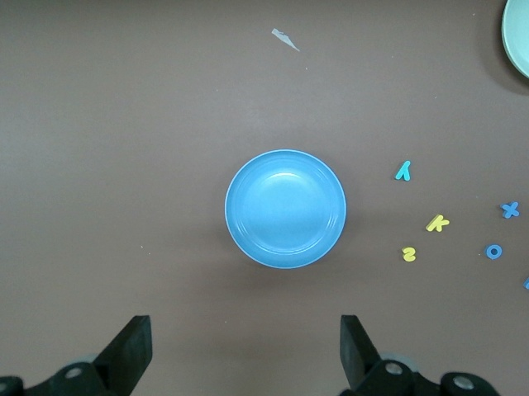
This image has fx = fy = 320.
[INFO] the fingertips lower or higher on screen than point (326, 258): lower
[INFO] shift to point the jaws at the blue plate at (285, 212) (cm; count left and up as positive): [-4.1, 1.0]
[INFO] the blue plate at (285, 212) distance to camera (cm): 54.3
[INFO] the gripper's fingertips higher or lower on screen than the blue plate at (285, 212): lower
